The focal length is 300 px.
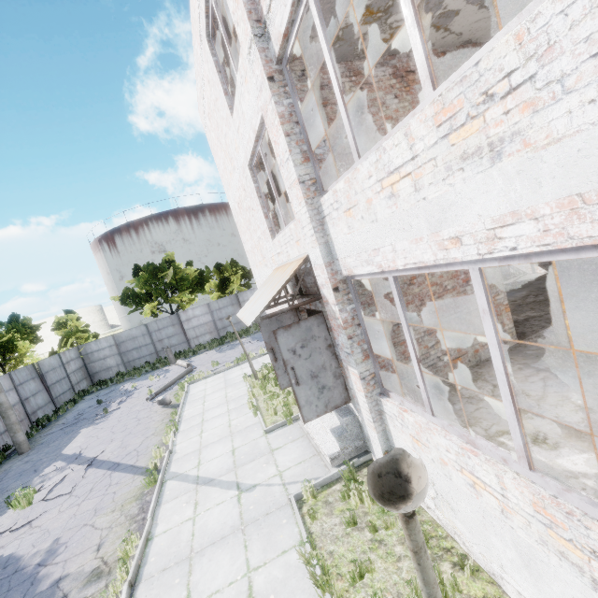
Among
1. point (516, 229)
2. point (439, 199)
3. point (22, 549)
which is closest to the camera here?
point (516, 229)

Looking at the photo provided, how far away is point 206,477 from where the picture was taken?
779 centimetres

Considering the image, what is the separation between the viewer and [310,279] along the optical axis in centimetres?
661

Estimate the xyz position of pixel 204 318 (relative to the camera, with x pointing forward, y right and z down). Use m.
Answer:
(29.19, -9.26, 1.87)

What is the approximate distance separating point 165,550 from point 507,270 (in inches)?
609

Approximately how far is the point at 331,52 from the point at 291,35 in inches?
44.1

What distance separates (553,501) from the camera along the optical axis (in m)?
2.58

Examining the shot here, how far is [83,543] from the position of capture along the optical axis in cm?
683

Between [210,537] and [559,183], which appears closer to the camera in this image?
[559,183]

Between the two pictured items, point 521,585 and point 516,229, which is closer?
point 516,229

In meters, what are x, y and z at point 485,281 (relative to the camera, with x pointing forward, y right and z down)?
(2.63, 1.64, -0.15)

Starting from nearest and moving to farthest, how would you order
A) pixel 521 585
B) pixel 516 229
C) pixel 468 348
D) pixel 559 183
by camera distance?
1. pixel 559 183
2. pixel 516 229
3. pixel 521 585
4. pixel 468 348

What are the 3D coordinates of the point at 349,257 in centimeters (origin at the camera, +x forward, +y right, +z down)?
(452, 77, -63)

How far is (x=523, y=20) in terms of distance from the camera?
5.42ft

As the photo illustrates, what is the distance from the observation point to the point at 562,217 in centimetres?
179

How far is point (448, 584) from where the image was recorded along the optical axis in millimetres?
3873

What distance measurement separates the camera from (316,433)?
7.66m

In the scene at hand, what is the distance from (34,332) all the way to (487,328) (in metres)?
31.0

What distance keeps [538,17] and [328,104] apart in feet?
15.2

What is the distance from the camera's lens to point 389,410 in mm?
5027

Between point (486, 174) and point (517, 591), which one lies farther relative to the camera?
point (517, 591)

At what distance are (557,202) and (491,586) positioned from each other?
4650mm

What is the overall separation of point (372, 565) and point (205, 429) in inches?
307
